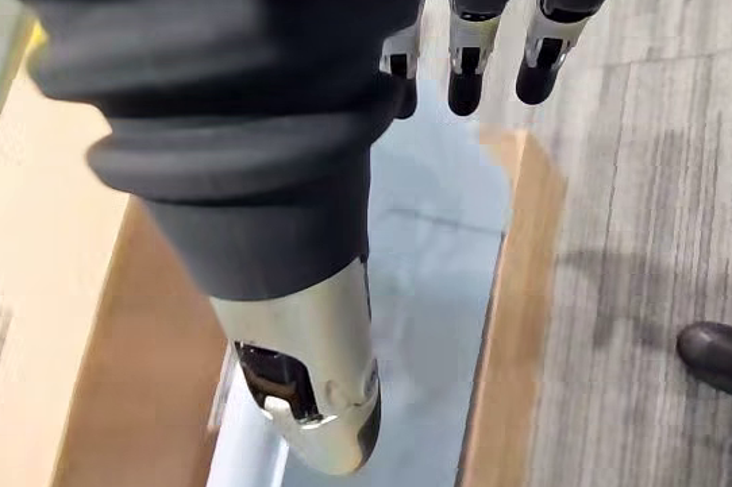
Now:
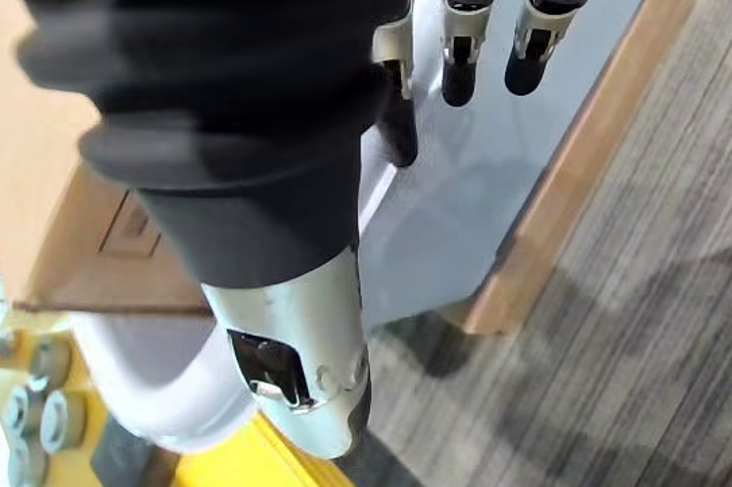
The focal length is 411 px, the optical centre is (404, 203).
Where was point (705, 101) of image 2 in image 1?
[607, 272]
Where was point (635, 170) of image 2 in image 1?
[570, 349]
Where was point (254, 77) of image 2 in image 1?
on the gripper
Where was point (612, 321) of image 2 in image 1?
out of view
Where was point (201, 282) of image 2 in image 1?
on the gripper
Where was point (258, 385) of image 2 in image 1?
on the gripper
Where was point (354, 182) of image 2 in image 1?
on the gripper
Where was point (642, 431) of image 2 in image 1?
out of view
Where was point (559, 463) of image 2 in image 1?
out of view
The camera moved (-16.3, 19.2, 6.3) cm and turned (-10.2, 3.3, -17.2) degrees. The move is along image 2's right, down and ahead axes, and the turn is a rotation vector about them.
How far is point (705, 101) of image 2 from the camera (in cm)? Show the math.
Same point in image 1: (607, 272)
Lens distortion: small
Corrected for the turn = (607, 272) rotated by (10.2, -3.3, 17.2) degrees = (557, 249)
Shift in x = 557 − 705 = -148 px
Pixels from centre = 557 − 404 = 153 px
Depth = (focal length × move right − pixels from centre × move ahead) ÷ shift = (411 × (-16.3) − 153 × 6.3) ÷ (-148) = (-6699.3 − 963.9) ÷ (-148) = -7663.2 ÷ (-148) = 51.8 cm
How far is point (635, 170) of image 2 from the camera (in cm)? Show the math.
Same point in image 1: (570, 349)
Lens distortion: small
Corrected for the turn = (570, 349) rotated by (10.2, -3.3, 17.2) degrees = (499, 305)
Shift in x = 499 − 635 = -136 px
Pixels from centre = 499 − 404 = 95 px
Depth = (focal length × move right − pixels from centre × move ahead) ÷ shift = (411 × (-16.3) − 95 × 6.3) ÷ (-136) = (-6699.3 − 598.5) ÷ (-136) = -7297.8 ÷ (-136) = 53.7 cm
